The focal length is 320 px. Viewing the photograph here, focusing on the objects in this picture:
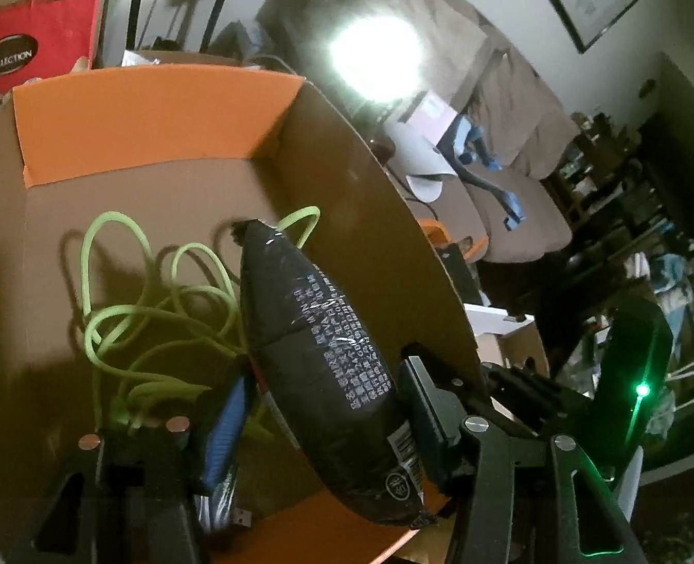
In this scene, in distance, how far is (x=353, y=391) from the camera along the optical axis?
0.097 m

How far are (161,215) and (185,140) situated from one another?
0.068 meters

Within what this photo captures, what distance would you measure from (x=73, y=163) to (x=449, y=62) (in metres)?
1.035

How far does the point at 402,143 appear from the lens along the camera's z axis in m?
0.708

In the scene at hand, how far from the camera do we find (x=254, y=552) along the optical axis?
0.111 metres

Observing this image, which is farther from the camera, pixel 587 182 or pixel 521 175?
pixel 587 182

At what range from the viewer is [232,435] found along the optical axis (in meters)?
0.082

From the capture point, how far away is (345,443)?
0.091 meters

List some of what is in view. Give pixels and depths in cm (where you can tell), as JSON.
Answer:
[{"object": "light green cable", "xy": [150, 311]}, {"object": "black plastic package", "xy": [325, 363], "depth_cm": 9.9}, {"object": "open orange cardboard box", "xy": [150, 110], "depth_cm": 17.3}]

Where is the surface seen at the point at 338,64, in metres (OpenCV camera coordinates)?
(-0.011, -0.463, 0.563)

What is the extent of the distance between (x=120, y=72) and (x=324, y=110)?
0.159 m

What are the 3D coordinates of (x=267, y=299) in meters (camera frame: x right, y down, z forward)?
(-0.027, 0.006, 0.105)

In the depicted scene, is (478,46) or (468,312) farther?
(478,46)

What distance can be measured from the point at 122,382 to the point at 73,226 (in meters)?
0.122

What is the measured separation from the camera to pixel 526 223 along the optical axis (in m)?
1.197

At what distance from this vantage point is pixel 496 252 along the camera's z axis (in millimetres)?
980

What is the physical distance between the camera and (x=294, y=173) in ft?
0.875
